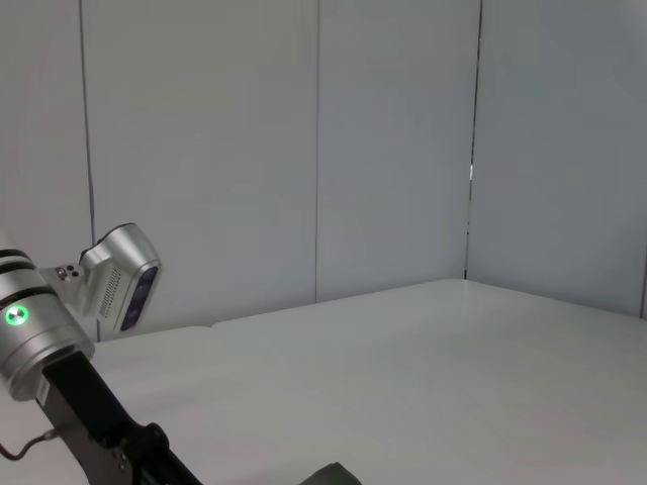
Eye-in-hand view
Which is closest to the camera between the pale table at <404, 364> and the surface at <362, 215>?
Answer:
The pale table at <404, 364>.
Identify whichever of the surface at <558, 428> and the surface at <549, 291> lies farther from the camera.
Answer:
The surface at <549, 291>.
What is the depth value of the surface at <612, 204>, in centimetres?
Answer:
101 cm.
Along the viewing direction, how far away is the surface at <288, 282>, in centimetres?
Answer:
105 cm.
